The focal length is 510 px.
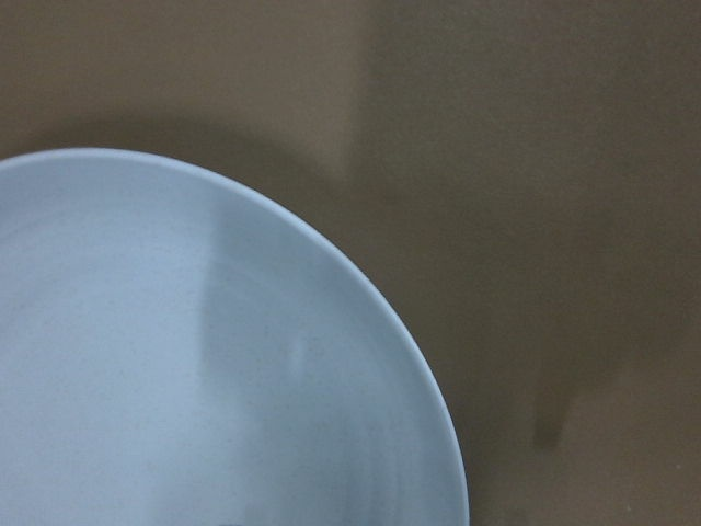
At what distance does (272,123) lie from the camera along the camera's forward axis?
170 mm

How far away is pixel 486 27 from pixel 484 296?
0.280 feet

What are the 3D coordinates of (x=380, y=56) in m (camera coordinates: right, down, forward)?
(0.009, -0.066, 0.163)

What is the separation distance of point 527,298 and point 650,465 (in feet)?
0.231

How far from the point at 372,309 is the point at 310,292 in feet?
0.083

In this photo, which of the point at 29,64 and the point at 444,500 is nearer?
the point at 444,500

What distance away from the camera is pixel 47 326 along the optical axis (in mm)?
183

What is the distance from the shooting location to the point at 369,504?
6.72 inches

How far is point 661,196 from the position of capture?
0.158m

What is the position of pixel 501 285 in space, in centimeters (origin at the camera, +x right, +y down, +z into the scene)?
(4.9, 0.8, 16.8)

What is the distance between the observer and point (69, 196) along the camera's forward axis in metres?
0.163

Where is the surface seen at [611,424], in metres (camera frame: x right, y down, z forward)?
(0.087, 0.055, 0.170)

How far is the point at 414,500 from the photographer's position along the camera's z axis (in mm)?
160

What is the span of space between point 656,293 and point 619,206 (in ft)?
0.100

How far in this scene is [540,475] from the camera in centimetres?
17.5

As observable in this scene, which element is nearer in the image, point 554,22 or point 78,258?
point 554,22

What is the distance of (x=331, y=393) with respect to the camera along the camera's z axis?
17.1 centimetres

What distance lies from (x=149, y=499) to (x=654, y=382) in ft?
0.595

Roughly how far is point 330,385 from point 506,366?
0.197ft

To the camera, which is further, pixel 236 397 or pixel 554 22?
pixel 236 397

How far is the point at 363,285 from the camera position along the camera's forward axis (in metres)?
0.142
